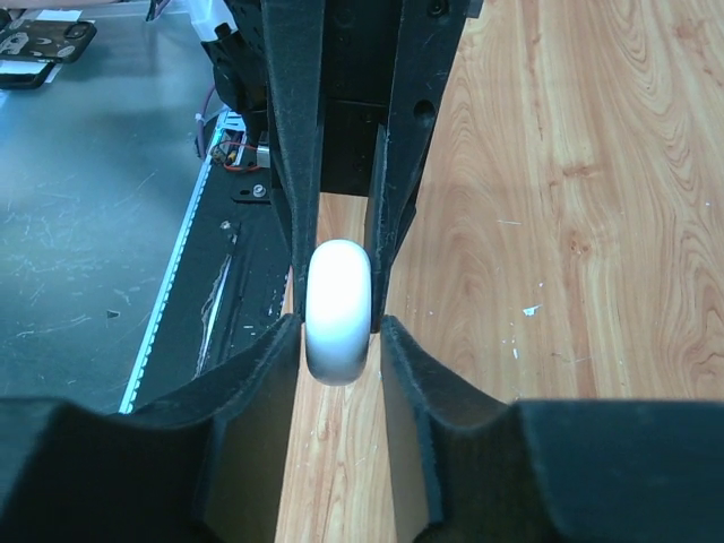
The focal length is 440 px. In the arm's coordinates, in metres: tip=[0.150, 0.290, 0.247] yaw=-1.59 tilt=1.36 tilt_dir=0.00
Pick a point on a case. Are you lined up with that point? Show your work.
Case: at (341, 296)
Where the gripper would land if lowered straight down: (339, 326)
Error right in the picture: about 0.003 m
Error up in the picture: about 0.002 m
Picture right, in the arm's axes = (cos(yaw), sin(yaw)) = (cos(-1.59), sin(-1.59)) = (-0.019, -1.000)
Picture up, in the arm's axes = (-sin(yaw), cos(yaw)) = (1.000, -0.019)
Move = error right * picture right + error up * picture up = 0.003 * (-0.019, -1.000) + 0.002 * (1.000, -0.019) = (0.002, -0.003) m
Goal = tip + move = (0.150, 0.290) + (0.002, -0.003) = (0.152, 0.287) m
Length of the move = sqrt(0.002^2 + (-0.003)^2) = 0.004 m
Lined up (within 0.02 m)? 0.004 < 0.02, so yes
